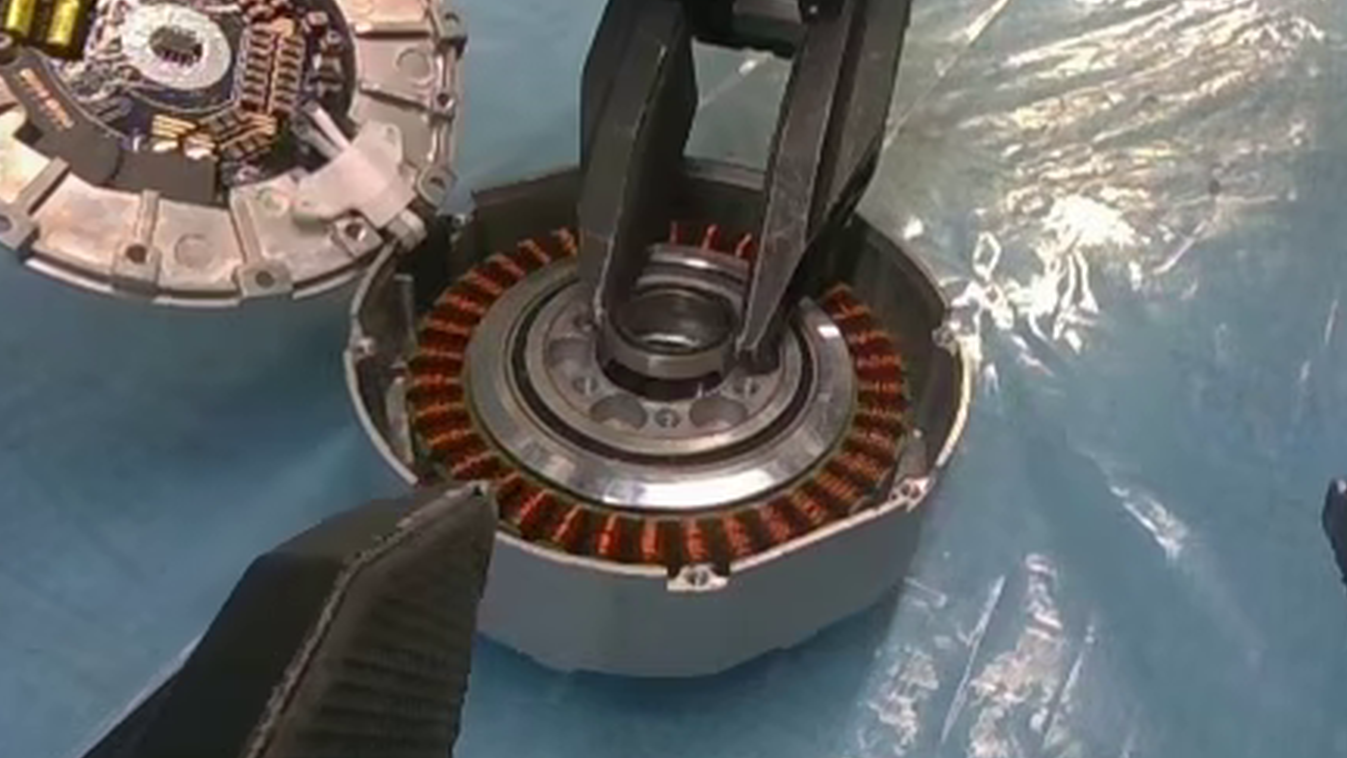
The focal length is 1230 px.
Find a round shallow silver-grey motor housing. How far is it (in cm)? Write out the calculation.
Position in the image: (696, 522)
Opposite edges: (351, 385), (932, 481)
Apparent size = √((932 - 351)² + (481 - 385)²) = 589 px
Physical size ≈ 8.9 cm
Depth = focal length · physical size / apparent size = 1230 · 8.9 / 589 = 18.6 cm
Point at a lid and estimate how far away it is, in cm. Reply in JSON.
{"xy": [123, 23], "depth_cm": 19.4}
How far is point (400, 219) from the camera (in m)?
0.199
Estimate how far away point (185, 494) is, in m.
0.206
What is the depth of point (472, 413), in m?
0.183
